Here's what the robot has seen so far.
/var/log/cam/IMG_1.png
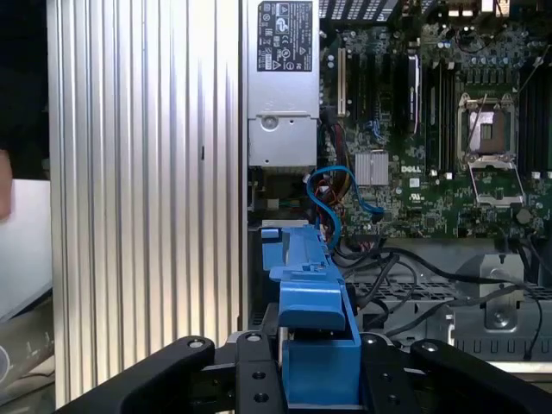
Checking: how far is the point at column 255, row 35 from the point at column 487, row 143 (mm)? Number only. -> 343
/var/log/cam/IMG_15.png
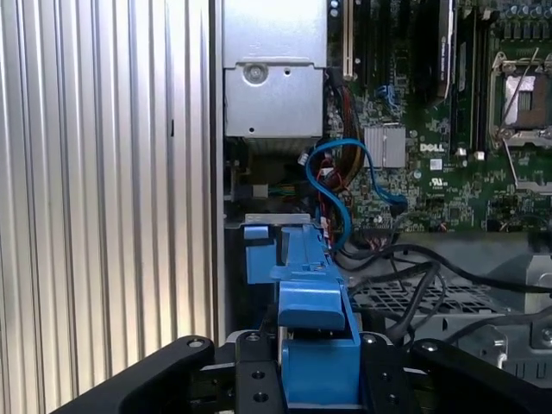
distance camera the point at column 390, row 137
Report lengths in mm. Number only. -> 359
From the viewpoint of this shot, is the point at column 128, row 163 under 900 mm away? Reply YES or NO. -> YES
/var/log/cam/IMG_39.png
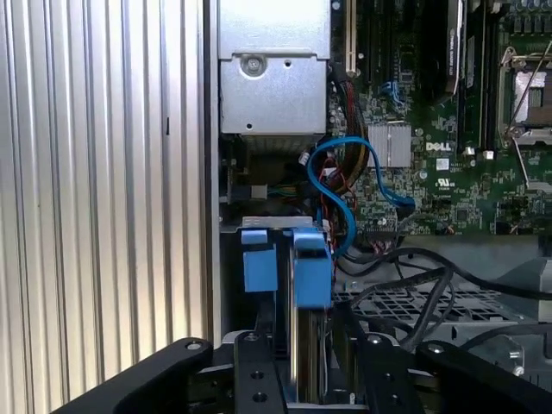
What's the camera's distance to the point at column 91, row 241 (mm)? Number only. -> 364
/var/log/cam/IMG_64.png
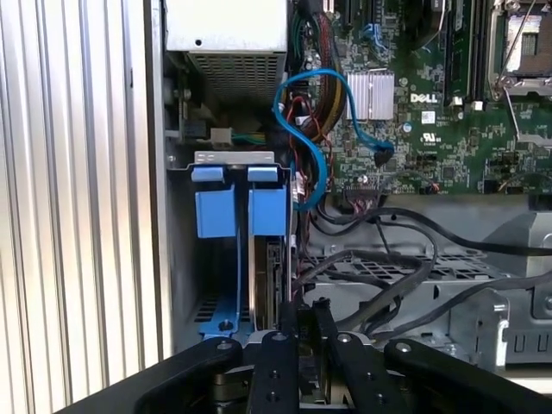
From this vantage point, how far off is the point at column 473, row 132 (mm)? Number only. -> 330
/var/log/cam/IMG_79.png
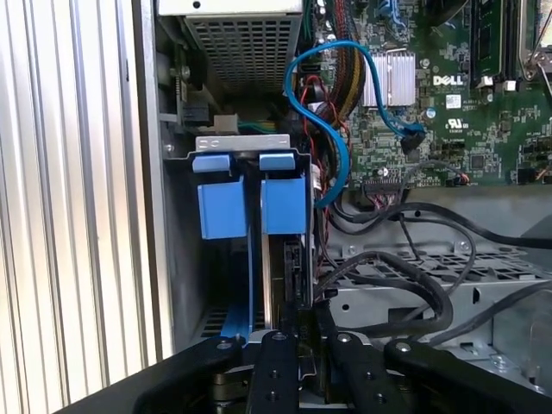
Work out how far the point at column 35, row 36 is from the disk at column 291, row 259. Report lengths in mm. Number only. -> 310
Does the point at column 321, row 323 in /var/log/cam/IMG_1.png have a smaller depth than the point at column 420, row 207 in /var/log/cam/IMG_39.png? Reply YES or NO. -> YES
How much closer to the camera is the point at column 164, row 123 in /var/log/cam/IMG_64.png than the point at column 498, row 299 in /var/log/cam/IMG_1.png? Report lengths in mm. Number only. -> 201
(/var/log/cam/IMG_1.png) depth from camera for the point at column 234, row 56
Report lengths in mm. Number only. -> 475
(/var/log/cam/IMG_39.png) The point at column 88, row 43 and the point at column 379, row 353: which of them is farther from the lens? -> point at column 88, row 43
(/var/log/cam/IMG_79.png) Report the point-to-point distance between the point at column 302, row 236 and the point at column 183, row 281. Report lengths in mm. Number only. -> 74
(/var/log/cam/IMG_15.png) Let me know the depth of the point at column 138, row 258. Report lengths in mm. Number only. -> 384
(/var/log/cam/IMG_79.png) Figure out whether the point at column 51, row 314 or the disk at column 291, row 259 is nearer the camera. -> disk at column 291, row 259
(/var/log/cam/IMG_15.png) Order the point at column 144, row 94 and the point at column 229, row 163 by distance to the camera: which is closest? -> point at column 229, row 163
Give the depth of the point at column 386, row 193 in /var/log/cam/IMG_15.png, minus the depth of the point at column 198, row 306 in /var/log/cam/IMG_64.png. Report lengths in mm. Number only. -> 92
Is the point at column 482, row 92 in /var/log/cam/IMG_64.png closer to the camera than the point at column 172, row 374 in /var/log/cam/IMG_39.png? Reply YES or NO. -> NO
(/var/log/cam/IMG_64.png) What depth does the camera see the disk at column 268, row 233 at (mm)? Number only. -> 194
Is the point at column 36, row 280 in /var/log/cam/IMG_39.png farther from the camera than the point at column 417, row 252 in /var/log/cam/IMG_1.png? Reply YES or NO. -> NO
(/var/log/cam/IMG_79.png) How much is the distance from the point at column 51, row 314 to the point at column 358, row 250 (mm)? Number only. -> 292
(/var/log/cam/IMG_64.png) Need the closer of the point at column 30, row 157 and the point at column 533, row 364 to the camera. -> point at column 533, row 364
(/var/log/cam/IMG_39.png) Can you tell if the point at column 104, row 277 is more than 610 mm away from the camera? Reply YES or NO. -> NO
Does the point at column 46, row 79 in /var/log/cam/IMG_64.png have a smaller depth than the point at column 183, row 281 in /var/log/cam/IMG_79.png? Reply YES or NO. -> NO
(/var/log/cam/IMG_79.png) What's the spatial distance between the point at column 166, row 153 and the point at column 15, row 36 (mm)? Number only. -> 261
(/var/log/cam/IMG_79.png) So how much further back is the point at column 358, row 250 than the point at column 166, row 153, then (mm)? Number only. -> 160
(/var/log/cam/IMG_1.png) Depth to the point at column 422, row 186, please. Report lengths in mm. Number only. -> 459
